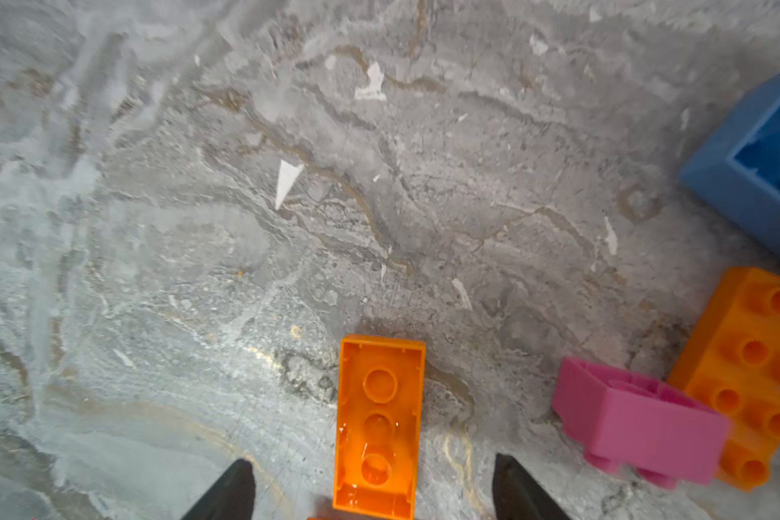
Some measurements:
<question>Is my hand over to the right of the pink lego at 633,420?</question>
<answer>no</answer>
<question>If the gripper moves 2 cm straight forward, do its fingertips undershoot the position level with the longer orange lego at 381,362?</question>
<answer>yes</answer>
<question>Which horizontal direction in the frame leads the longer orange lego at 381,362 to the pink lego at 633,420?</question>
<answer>right</answer>
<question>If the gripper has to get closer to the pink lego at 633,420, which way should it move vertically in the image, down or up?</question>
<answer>up</answer>
